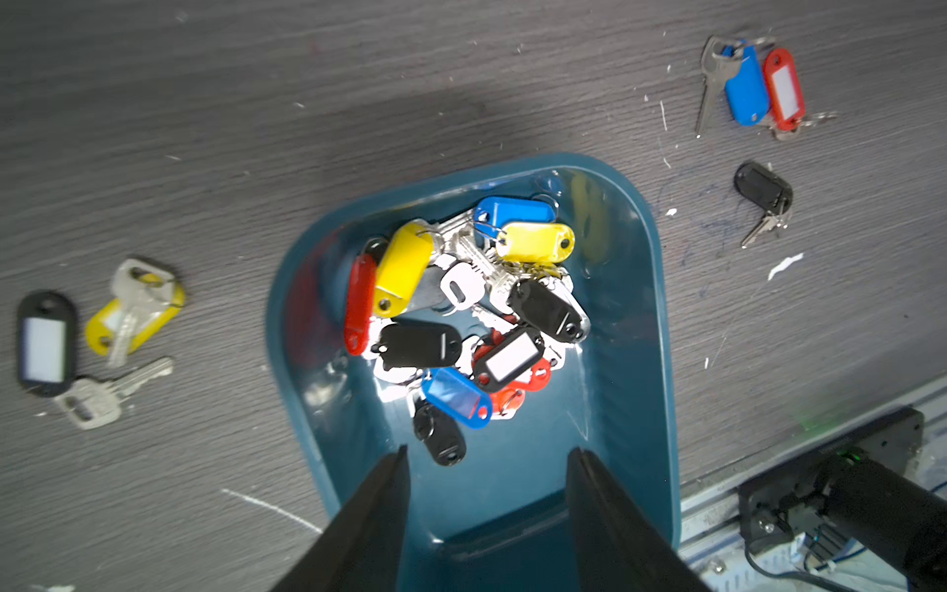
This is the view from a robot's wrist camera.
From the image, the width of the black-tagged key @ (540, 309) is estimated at 0.9 in.
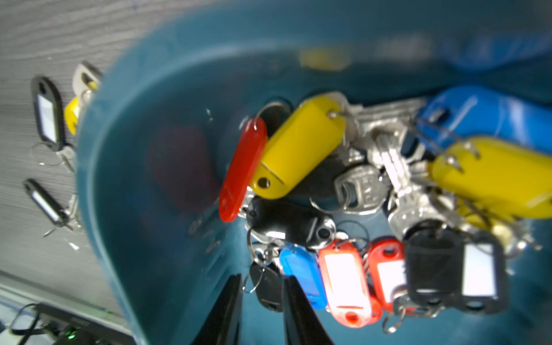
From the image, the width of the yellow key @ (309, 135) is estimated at 0.8 in.
